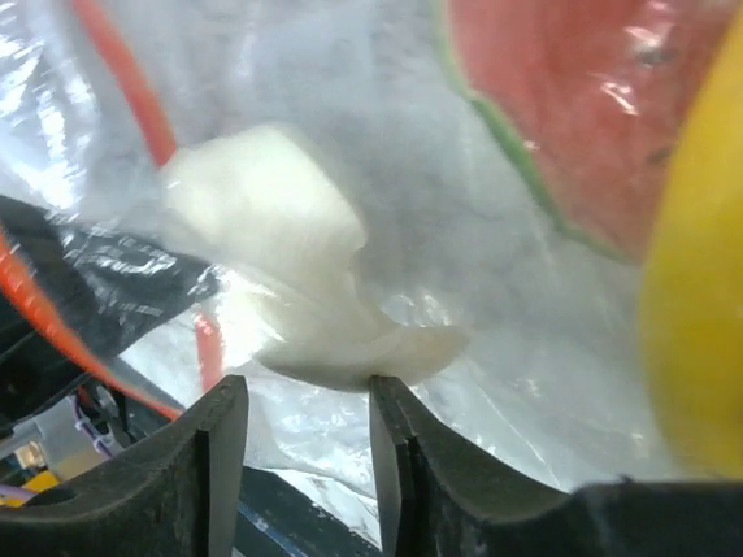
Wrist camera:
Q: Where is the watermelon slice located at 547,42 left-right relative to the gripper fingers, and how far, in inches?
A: About 2.1 inches to the right.
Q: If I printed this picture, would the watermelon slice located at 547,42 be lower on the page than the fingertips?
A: No.
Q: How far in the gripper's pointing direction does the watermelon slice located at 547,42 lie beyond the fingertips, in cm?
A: Around 4.0 centimeters forward.
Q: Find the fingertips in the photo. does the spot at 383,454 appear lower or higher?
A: The spot at 383,454 is lower in the photo.
